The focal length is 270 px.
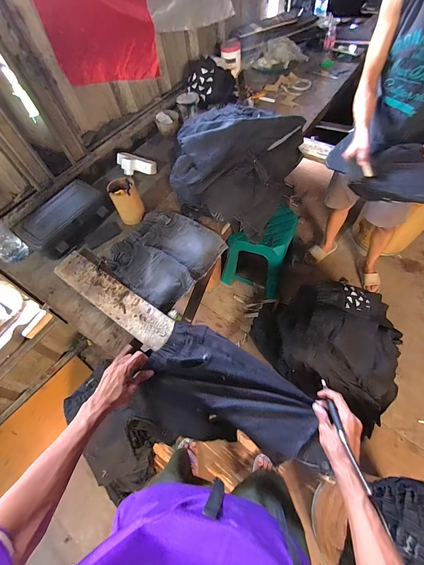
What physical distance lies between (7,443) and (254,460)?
1330 mm

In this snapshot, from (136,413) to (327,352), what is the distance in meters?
0.88

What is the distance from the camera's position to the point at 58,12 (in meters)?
0.95

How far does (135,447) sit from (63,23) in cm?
173.8

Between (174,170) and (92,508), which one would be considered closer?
(174,170)

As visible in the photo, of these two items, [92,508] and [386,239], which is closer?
[92,508]

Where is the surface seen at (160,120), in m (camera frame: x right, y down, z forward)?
(-0.255, -0.798, 1.306)

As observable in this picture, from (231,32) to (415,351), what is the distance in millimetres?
2297

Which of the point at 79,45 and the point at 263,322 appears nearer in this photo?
the point at 79,45

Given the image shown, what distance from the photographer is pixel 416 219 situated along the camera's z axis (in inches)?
63.13

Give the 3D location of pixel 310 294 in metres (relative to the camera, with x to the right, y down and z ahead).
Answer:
(0.447, 0.056, 1.204)

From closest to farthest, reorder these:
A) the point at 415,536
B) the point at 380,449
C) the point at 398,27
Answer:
the point at 415,536 → the point at 398,27 → the point at 380,449

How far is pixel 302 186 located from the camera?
89.16 inches

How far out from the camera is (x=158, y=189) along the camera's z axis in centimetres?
106.2

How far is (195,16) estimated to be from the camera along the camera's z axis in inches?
54.51

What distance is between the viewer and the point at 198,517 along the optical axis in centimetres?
38.8

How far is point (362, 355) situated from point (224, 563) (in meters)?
0.92

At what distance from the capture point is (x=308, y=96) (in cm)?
137.0

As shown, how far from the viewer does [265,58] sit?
1.49 m

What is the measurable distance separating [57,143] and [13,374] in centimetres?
114.8

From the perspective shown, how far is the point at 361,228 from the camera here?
1.86 metres

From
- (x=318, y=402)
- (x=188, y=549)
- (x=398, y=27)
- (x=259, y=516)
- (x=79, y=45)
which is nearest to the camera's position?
(x=188, y=549)

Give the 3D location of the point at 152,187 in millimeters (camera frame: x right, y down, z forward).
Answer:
(-241, -383, 1073)
